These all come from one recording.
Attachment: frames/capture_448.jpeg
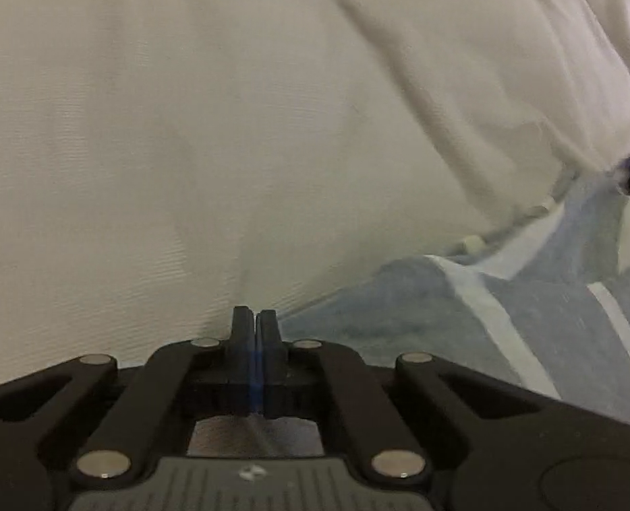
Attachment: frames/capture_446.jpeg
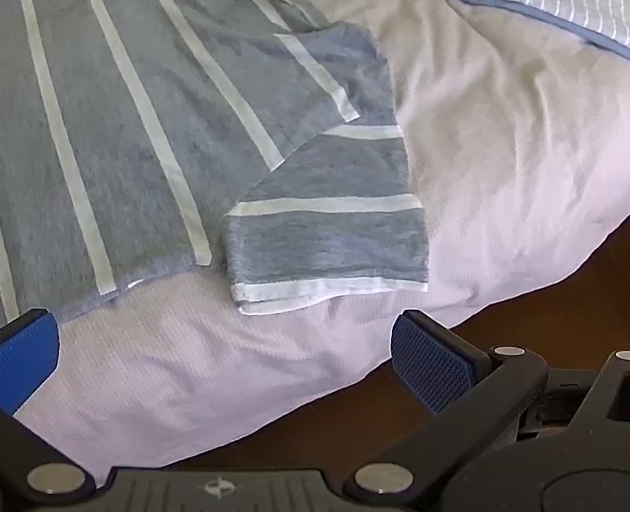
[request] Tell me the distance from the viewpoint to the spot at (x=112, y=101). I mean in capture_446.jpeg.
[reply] 17.3 inches
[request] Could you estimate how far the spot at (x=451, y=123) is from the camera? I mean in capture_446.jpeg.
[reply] 18.1 inches
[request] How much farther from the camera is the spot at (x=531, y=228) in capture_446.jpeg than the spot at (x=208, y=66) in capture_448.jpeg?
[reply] 10.3 inches
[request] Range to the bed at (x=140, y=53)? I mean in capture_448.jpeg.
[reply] 7.8 inches
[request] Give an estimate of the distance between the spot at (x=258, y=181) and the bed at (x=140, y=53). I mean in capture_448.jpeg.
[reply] 3.2 inches
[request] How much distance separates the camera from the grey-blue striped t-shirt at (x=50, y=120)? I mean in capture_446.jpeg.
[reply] 16.8 inches
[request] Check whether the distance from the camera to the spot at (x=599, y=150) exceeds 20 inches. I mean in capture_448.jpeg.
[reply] No
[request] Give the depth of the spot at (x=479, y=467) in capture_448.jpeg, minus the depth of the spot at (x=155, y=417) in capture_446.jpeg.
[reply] -13.6 inches
